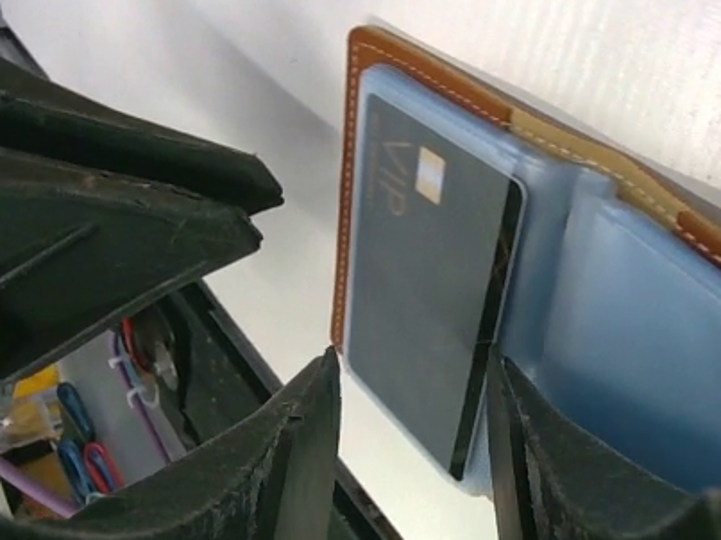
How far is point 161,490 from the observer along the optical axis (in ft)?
0.270

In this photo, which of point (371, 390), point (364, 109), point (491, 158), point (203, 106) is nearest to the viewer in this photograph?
point (491, 158)

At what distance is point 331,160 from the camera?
0.687 ft

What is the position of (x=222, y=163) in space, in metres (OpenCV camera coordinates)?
(-0.034, -0.026, 0.179)

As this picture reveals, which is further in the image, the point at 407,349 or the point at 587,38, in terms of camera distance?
the point at 407,349

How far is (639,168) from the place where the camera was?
11.7cm

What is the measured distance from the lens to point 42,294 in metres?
0.182

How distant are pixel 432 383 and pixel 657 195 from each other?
80 mm

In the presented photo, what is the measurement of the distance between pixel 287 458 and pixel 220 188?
10.0 cm

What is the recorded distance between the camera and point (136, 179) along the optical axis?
18.2 cm

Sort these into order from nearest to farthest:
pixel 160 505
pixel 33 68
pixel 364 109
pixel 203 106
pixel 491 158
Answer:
pixel 160 505, pixel 491 158, pixel 364 109, pixel 203 106, pixel 33 68

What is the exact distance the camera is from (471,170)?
0.141 metres

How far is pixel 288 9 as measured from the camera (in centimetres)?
20.7

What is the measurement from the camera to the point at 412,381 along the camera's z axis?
7.17 inches

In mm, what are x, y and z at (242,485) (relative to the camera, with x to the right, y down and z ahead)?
(-14, 25, 83)

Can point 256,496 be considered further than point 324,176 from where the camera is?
No

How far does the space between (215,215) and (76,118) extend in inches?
1.67

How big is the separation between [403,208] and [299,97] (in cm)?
6.9

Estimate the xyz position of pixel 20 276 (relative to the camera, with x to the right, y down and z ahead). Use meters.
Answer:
(-0.080, 0.002, 0.176)

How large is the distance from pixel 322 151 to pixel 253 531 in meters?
0.146

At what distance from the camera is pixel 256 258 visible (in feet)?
0.911

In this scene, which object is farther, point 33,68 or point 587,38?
point 33,68

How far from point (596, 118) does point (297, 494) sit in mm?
83
